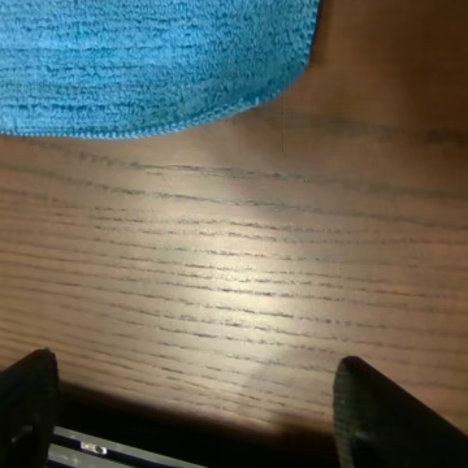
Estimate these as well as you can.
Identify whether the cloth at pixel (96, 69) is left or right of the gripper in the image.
left
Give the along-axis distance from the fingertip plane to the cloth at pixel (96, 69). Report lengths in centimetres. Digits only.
9.1
